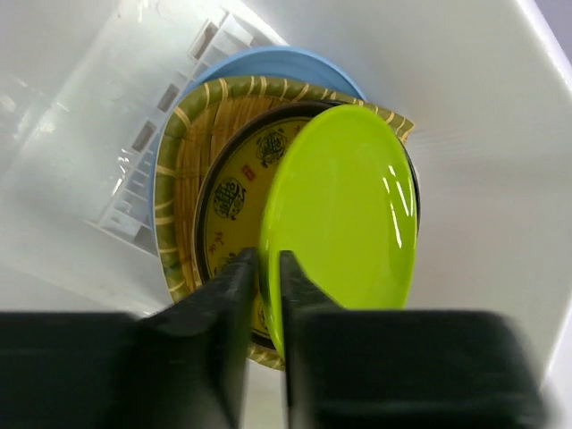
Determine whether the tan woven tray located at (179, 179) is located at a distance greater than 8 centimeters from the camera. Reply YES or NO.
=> YES.
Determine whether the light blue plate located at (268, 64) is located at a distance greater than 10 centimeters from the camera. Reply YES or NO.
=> YES.
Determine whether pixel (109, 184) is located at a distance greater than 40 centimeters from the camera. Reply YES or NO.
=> NO.
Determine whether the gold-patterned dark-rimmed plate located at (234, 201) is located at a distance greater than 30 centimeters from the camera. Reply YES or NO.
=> NO.
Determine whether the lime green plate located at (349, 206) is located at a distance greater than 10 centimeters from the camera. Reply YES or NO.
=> YES.
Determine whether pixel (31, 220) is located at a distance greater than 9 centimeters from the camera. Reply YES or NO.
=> YES.
